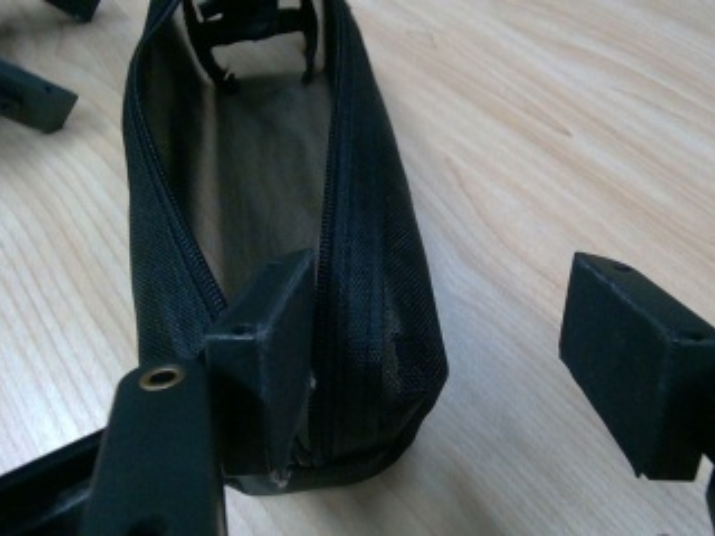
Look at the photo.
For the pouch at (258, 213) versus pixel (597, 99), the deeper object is pixel (597, 99).
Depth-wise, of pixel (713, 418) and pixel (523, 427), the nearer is pixel (713, 418).
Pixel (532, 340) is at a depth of 167 mm.
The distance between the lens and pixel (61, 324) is 178 mm.
